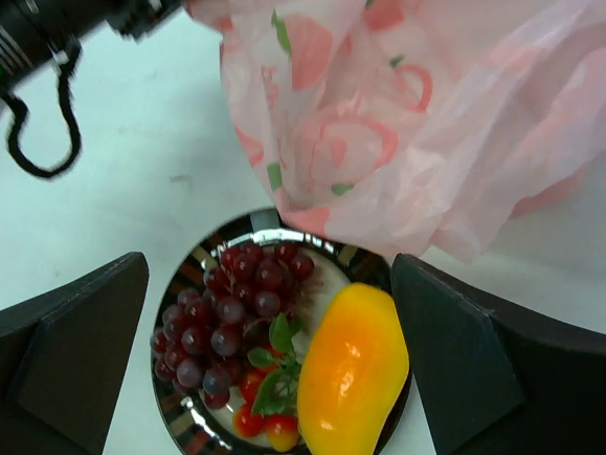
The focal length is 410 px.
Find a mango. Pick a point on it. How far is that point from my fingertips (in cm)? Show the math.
Where the fingertips would meet: pixel (267, 261), depth ≈ 14.9 cm
Mango: pixel (354, 368), depth ≈ 24.6 cm
Ahead = object depth − fingertip depth = 24.6 − 14.9 = 9.7 cm
Right of the fingertips ≈ 5.2 cm
Down from the fingertips ≈ 7.8 cm
Total distance = √(ahead² + right² + down²) = √(9.7² + 5.2² + 7.8²) = 13.5 cm
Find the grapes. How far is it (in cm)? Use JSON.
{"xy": [230, 316], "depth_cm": 28.6}
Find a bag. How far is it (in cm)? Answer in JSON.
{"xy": [407, 111], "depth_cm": 35.5}
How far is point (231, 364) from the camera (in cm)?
29.4
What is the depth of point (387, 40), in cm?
38.5
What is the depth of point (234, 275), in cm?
30.7
